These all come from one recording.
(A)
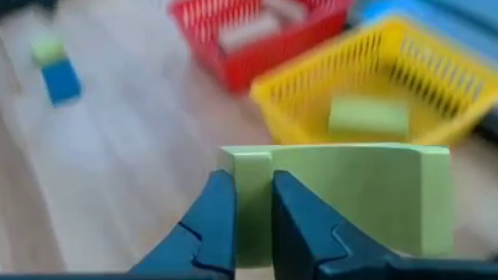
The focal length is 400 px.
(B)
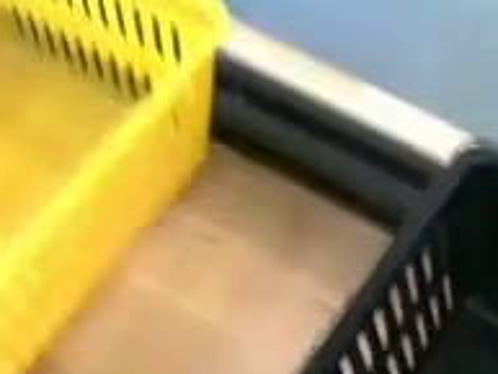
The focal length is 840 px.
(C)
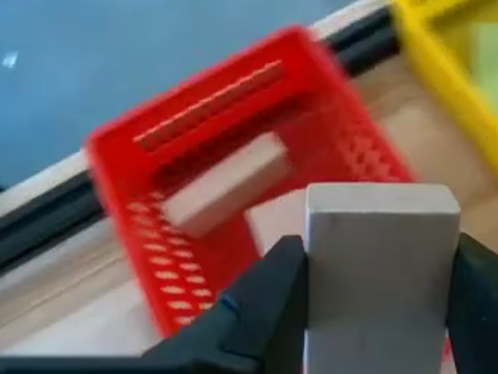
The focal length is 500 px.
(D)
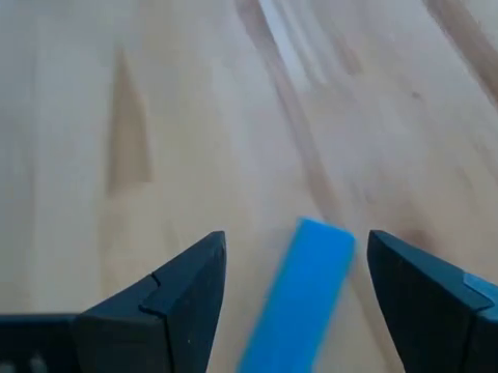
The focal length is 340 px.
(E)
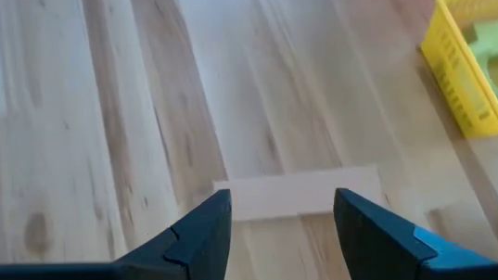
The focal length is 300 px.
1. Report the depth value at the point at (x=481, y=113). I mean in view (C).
The point at (x=481, y=113) lies at roughly 190mm from the camera.
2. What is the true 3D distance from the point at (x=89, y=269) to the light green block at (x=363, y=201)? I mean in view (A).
The segment joining the point at (x=89, y=269) and the light green block at (x=363, y=201) has a length of 235mm.
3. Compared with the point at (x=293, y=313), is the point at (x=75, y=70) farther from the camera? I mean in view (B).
Yes
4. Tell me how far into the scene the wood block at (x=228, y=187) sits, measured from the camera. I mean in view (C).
The wood block at (x=228, y=187) sits 233mm from the camera.
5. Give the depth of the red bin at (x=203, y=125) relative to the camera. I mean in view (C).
The camera sees the red bin at (x=203, y=125) at a depth of 249mm.
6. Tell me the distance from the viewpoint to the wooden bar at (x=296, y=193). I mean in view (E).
Relative to the camera, the wooden bar at (x=296, y=193) sits at a depth of 231mm.
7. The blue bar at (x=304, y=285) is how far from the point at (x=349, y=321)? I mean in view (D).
From the point at (x=349, y=321) to the blue bar at (x=304, y=285) it is 27mm.
